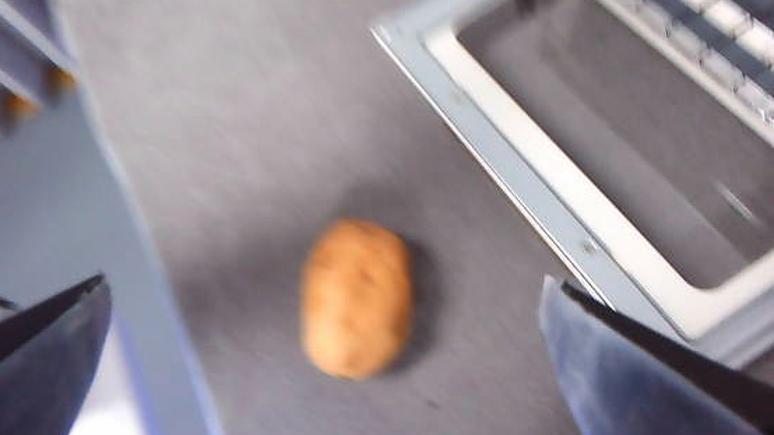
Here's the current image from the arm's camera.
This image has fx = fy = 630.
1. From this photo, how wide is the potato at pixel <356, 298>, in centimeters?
I'd say 6.9 centimeters.
